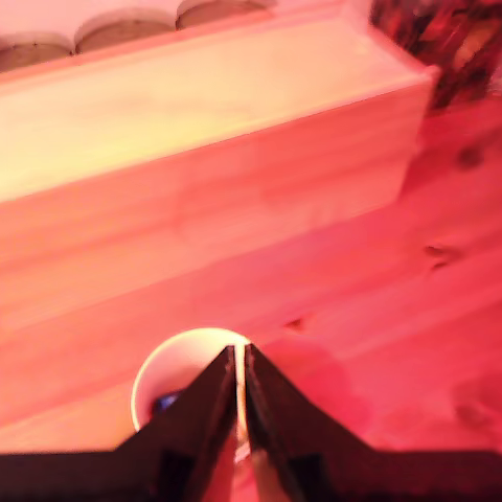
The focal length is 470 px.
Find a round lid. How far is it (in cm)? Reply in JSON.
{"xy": [127, 30], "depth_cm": 51.3}
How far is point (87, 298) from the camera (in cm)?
40.6
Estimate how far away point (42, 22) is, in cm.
49.8
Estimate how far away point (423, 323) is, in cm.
37.9
